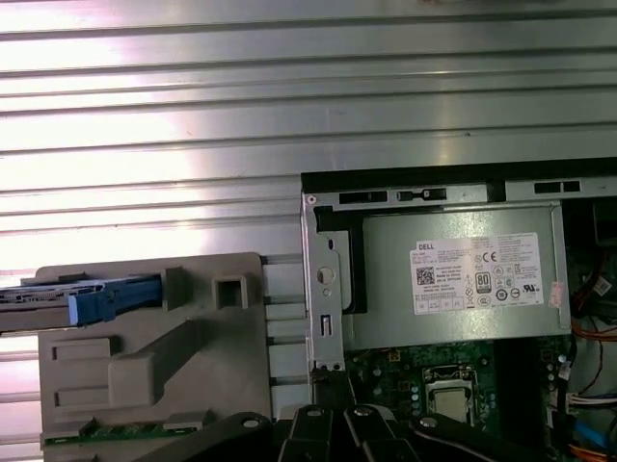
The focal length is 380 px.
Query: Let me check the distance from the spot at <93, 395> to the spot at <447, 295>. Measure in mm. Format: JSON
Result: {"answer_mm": 332}
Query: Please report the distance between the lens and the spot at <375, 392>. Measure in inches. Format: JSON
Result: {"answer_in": 13.9}
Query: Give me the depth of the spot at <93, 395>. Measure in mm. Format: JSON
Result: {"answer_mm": 353}
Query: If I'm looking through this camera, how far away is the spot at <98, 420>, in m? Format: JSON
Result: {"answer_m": 0.359}
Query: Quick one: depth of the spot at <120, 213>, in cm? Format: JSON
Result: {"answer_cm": 37.5}
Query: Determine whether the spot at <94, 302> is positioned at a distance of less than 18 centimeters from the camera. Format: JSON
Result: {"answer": false}
